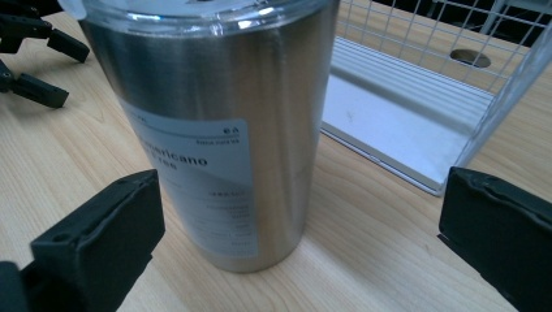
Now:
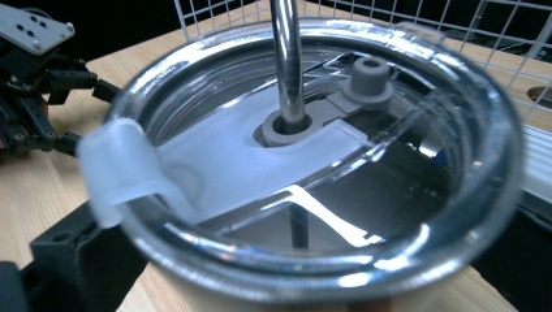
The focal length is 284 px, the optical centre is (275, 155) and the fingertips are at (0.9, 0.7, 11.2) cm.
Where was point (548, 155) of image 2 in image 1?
[449, 94]
